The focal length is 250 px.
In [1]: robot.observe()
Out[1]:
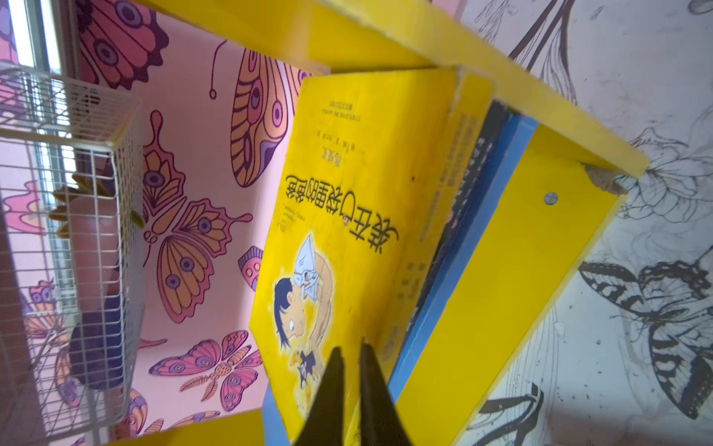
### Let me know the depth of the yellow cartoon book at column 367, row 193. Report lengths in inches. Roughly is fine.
4 inches.

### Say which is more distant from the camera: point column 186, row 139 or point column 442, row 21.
Point column 186, row 139.

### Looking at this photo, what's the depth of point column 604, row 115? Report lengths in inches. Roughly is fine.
7 inches.

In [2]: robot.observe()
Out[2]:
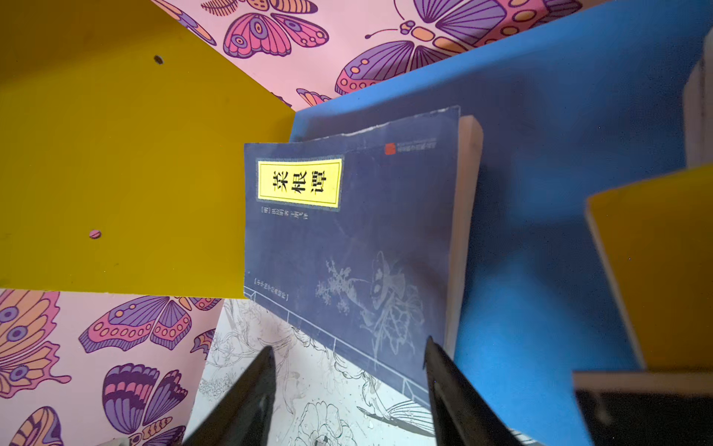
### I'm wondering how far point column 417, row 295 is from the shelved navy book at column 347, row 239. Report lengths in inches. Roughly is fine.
2 inches.

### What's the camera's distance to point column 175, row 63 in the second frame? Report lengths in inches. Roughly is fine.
8 inches.

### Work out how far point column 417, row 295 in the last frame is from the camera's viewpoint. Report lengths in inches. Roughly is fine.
5 inches.

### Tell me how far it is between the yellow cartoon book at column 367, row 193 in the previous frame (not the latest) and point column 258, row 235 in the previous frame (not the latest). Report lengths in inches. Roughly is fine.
13 inches.

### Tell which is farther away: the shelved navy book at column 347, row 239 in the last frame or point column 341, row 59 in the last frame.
Point column 341, row 59 in the last frame.

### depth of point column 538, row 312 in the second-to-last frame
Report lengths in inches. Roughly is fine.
8 inches.

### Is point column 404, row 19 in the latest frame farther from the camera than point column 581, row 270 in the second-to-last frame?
Yes.

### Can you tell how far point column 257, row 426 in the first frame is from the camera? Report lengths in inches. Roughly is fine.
16 inches.

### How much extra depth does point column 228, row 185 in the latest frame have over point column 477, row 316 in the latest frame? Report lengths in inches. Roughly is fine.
4 inches.

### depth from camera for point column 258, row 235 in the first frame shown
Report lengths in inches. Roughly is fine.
16 inches.

